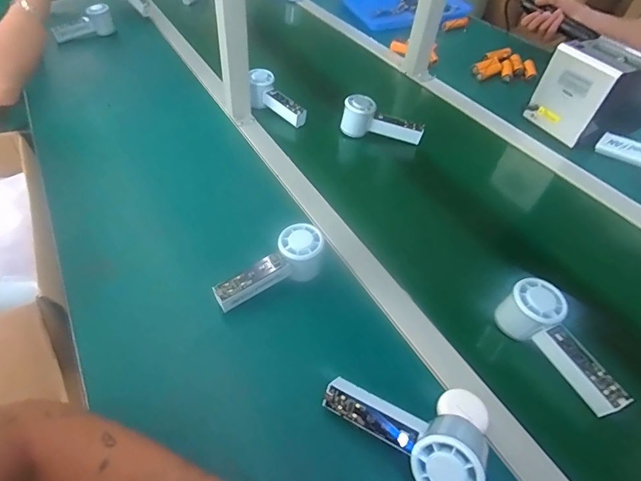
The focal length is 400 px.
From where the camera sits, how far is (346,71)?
1184 millimetres

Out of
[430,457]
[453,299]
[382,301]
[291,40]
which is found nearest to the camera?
[430,457]

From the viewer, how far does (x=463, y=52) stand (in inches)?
41.35

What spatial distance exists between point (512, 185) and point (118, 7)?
1127 mm

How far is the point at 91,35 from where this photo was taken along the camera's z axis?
1011 mm

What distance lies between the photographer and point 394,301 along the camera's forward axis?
570 mm

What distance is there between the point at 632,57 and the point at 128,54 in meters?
1.098

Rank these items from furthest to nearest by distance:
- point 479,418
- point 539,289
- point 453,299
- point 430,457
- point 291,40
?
point 291,40 > point 453,299 > point 539,289 > point 479,418 > point 430,457

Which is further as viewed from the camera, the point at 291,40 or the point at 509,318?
the point at 291,40

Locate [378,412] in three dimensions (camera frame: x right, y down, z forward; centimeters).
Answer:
(5.4, 16.5, 39.2)

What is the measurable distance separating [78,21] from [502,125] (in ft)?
3.461

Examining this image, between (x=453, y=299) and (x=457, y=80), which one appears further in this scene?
(x=453, y=299)

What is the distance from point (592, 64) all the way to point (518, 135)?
166 millimetres

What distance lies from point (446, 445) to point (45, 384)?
428mm

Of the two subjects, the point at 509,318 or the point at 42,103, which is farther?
the point at 42,103

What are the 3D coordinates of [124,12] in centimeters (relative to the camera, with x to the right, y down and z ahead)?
(-53.8, -62.5, 106.4)

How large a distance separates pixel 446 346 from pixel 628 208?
44.7cm

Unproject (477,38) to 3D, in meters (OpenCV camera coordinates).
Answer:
(0.411, -0.532, 1.103)

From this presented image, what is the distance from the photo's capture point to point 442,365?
0.515 metres

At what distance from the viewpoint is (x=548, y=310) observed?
18.52 inches

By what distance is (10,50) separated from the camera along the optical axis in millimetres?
671

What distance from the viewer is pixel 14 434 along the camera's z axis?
1.022 feet

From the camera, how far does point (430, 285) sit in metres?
1.204
